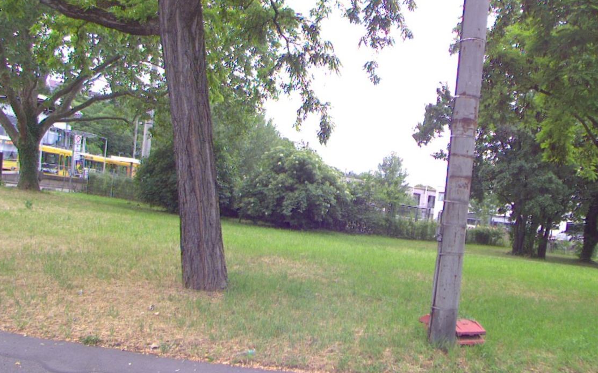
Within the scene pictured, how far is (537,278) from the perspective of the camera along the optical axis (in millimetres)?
13767

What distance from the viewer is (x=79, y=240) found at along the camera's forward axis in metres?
10.6

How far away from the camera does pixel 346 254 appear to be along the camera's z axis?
14636 mm

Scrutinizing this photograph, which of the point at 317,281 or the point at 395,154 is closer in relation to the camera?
the point at 317,281

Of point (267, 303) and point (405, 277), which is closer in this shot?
point (267, 303)

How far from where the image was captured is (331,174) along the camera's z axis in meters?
24.6

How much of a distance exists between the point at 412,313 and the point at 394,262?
21.7 feet

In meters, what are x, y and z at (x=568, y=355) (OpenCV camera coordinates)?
(2.98, 1.80, 5.55)

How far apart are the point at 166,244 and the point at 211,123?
5379mm

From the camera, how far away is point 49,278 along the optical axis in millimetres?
6940

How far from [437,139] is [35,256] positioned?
2427 centimetres

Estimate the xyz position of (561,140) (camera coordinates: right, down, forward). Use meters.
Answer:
(6.40, -1.07, 12.69)

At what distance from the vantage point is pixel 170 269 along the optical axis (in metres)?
8.60

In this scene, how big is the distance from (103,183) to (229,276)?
30711mm

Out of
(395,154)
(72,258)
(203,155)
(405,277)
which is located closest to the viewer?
(203,155)

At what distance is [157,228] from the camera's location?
1555 centimetres

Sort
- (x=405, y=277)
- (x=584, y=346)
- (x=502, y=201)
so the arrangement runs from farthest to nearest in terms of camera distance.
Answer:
1. (x=502, y=201)
2. (x=405, y=277)
3. (x=584, y=346)

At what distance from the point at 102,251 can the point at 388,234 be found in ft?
72.7

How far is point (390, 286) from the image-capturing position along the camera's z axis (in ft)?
30.3

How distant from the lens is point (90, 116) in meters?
26.7

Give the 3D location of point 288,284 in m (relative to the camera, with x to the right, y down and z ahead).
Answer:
(-0.15, 1.48, 8.20)

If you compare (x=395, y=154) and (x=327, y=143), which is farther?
(x=395, y=154)

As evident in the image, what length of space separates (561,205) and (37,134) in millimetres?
26448
